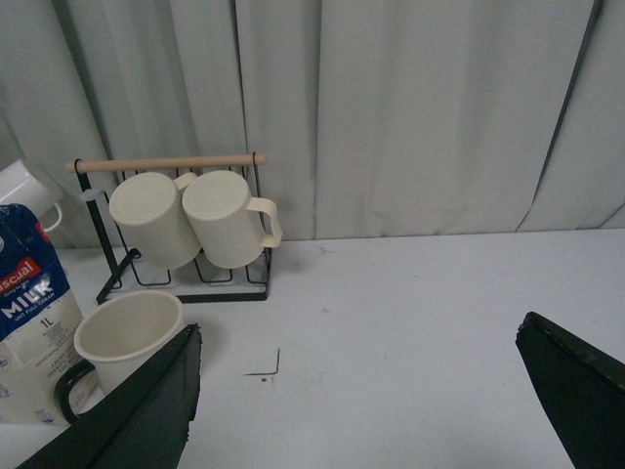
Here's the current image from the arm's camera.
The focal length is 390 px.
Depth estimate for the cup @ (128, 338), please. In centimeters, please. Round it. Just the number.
39
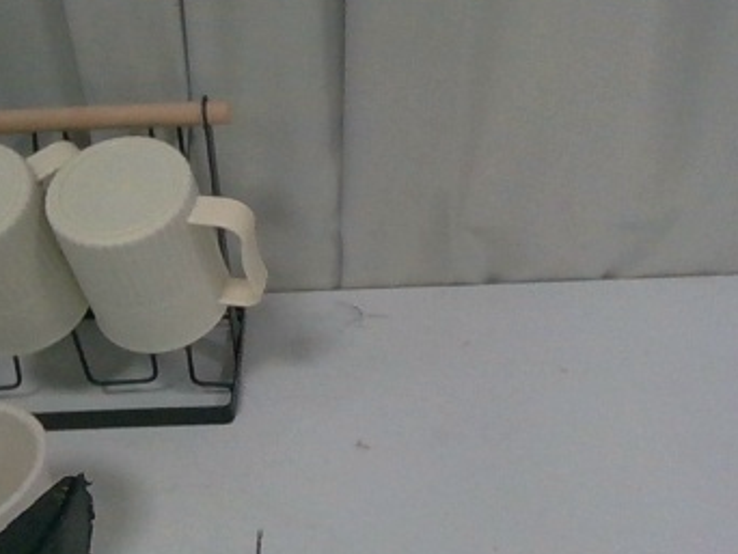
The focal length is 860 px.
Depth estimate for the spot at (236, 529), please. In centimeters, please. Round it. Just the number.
44
